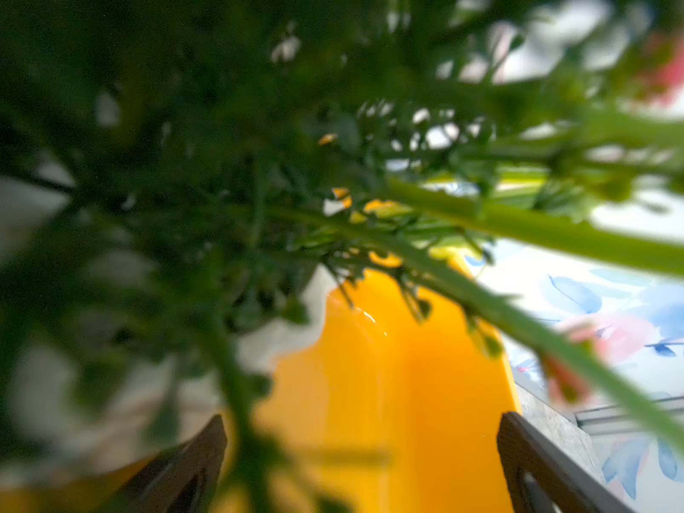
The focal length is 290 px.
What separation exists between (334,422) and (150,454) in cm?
7.7

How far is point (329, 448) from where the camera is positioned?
134mm

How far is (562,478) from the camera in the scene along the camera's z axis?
2.52 inches

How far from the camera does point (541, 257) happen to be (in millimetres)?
234

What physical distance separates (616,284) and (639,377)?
0.234 m

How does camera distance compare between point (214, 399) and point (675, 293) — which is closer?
point (214, 399)

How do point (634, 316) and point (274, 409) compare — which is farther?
point (634, 316)

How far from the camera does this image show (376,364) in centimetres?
17.3

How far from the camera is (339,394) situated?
0.150 metres

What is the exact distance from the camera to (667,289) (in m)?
0.244

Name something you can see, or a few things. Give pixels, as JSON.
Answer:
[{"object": "box wall", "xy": [424, 377]}]

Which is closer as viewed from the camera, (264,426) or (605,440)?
(264,426)

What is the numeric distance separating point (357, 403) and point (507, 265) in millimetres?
179

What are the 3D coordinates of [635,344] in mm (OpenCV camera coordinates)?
(343, 96, 309)

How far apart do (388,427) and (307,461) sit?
0.055 metres

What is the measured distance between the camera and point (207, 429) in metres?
0.084

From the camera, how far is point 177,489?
0.071 m

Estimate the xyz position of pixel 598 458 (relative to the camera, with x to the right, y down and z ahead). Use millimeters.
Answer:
(416, 306, 430)
